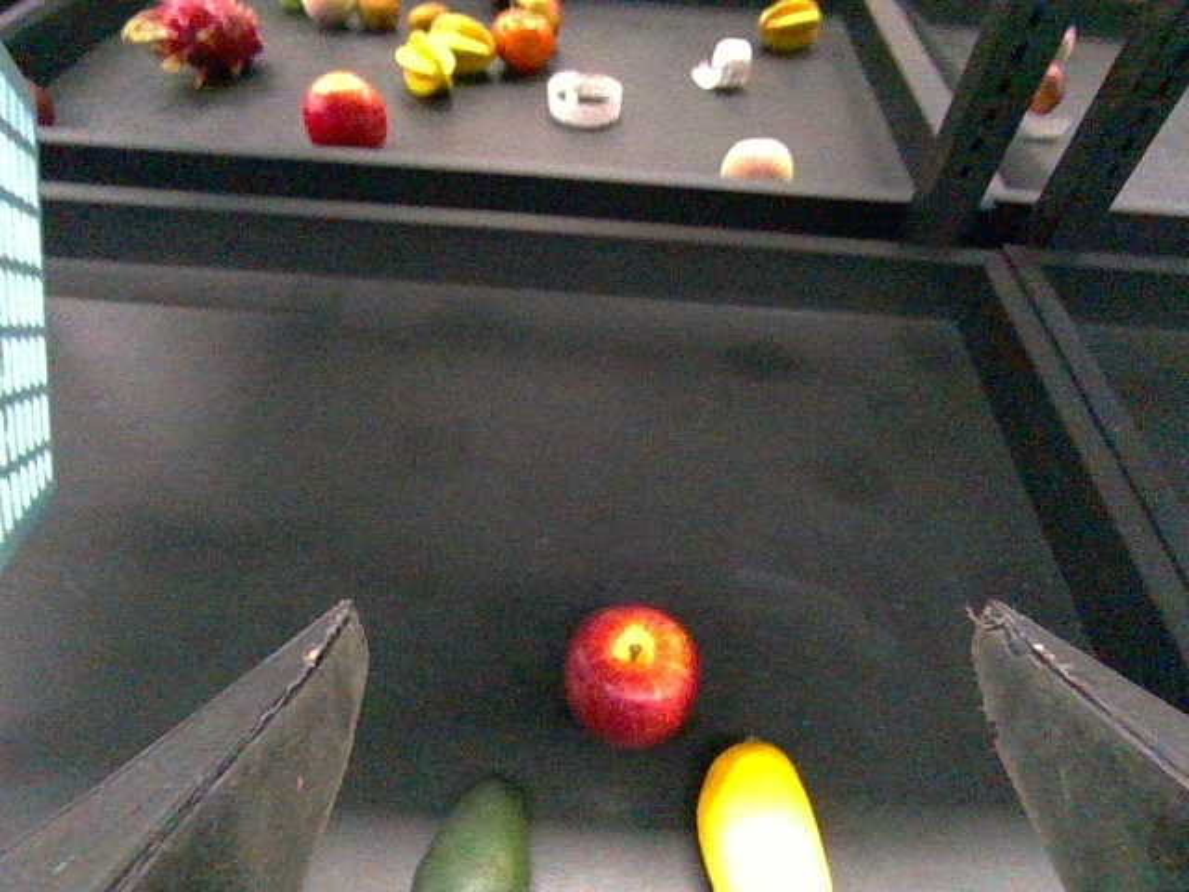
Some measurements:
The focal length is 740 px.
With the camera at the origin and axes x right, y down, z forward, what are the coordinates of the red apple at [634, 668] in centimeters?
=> (2.2, 12.0, 41.7)
